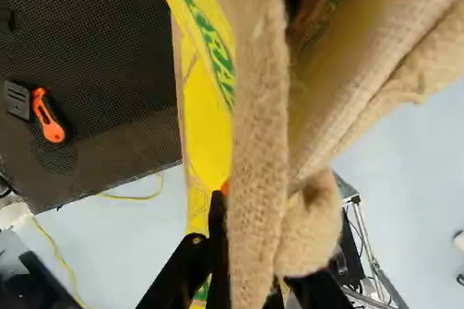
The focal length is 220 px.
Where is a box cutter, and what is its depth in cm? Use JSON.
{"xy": [49, 116], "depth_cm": 39.8}
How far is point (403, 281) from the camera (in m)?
1.447
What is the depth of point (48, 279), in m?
1.330
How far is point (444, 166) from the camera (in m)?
1.191
